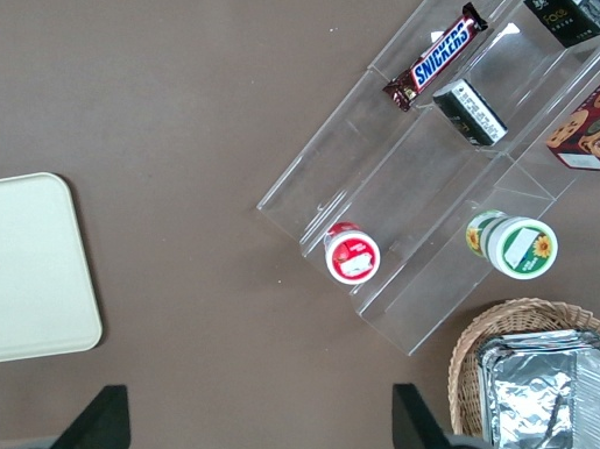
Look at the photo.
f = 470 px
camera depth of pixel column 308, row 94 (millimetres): 592
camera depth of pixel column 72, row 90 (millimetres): 592
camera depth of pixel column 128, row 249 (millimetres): 628
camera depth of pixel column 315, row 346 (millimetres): 650
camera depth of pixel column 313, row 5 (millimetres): 571
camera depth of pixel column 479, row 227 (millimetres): 435
